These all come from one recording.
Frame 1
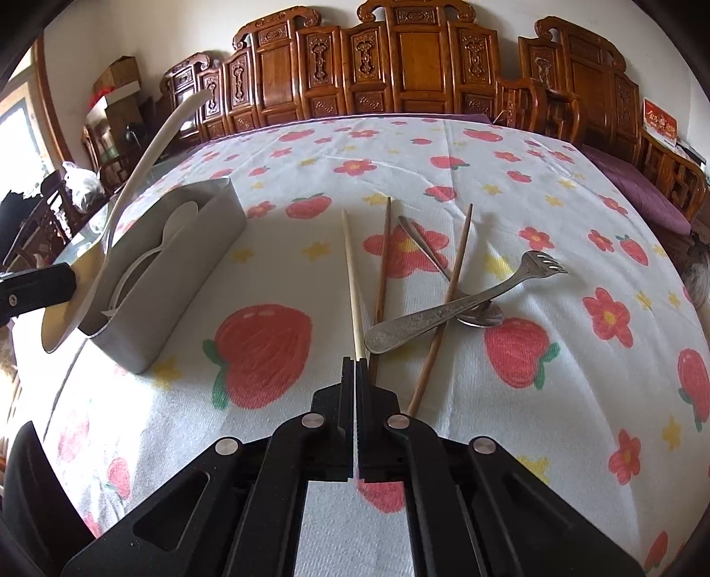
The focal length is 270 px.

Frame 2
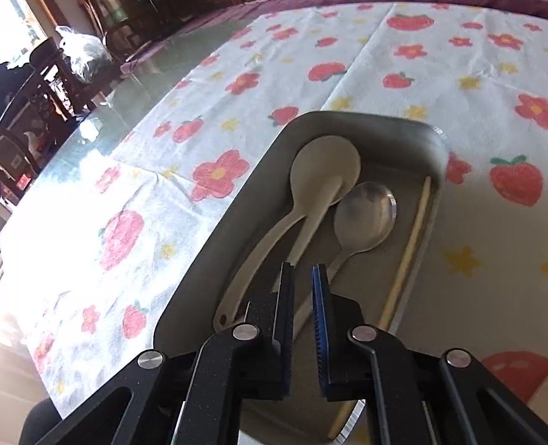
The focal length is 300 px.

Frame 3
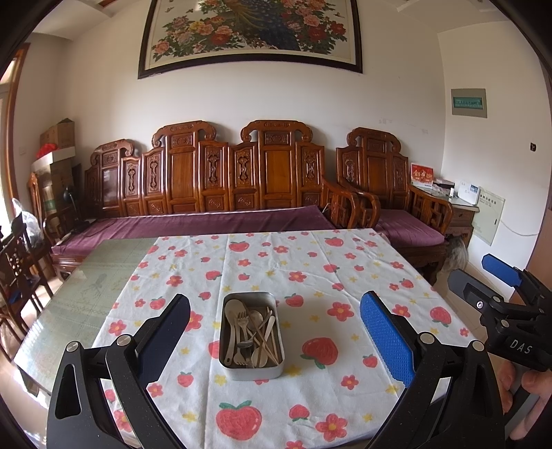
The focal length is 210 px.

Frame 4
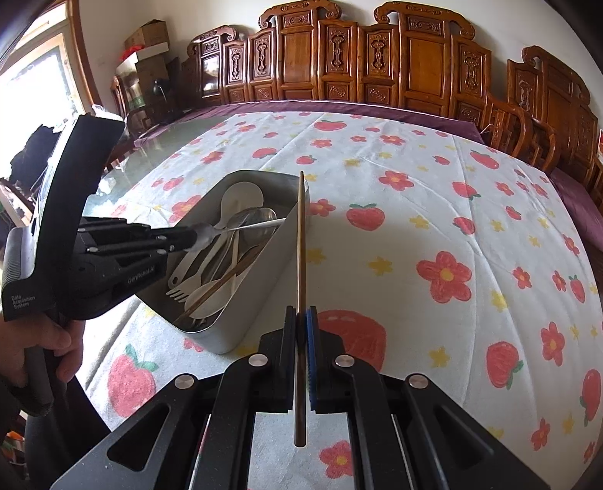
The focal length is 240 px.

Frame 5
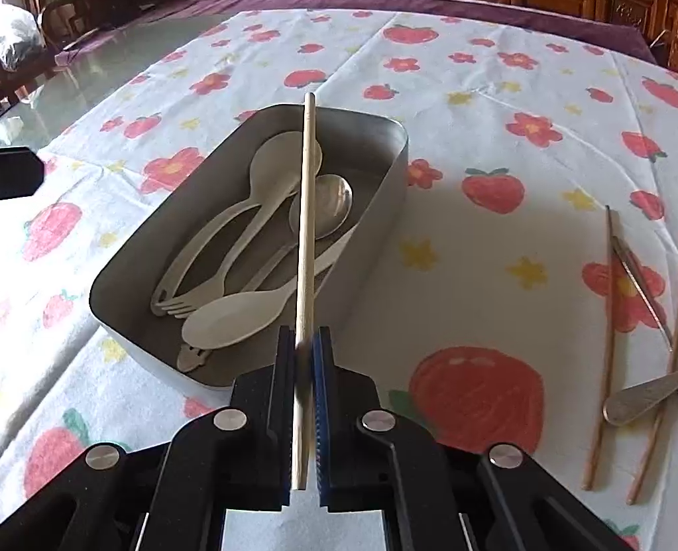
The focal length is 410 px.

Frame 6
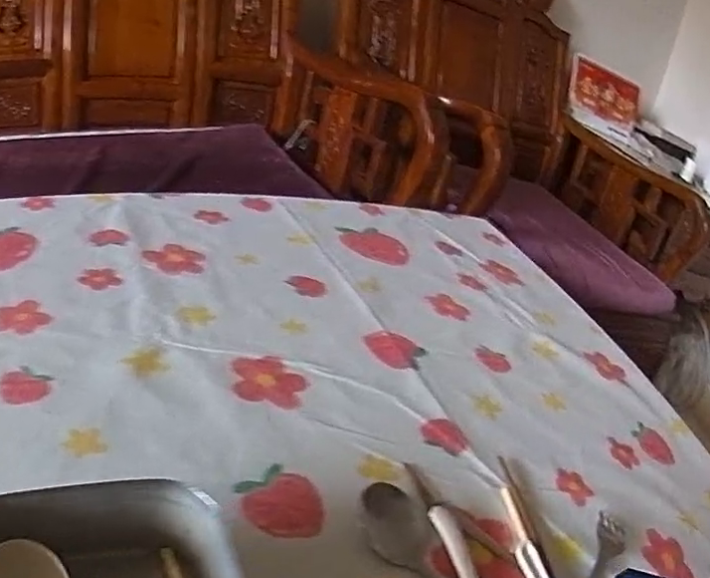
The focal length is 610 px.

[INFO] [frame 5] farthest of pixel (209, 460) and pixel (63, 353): pixel (63, 353)
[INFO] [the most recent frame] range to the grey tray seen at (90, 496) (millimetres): 234
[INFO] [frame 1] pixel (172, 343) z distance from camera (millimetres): 181
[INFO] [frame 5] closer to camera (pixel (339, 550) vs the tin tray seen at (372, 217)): pixel (339, 550)
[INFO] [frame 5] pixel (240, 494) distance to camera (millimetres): 68
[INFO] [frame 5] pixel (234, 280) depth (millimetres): 257
